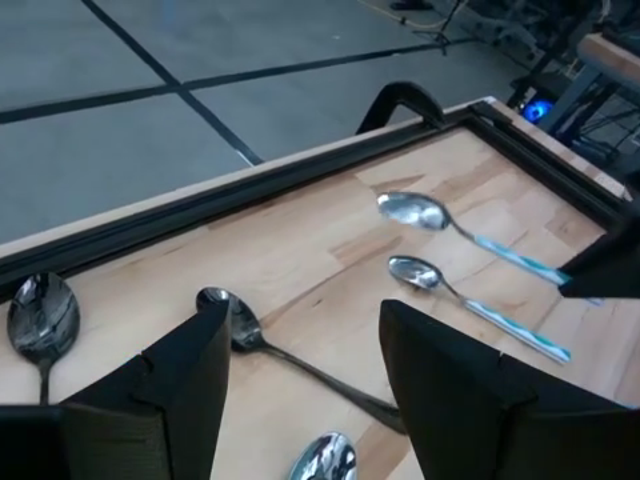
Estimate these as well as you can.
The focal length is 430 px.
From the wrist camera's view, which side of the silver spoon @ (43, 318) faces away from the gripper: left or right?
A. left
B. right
A

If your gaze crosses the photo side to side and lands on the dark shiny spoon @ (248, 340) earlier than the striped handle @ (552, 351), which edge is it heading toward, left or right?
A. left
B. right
B

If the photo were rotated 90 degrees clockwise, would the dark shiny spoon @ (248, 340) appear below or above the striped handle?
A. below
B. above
B

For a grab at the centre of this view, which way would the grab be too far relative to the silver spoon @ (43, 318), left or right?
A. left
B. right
B

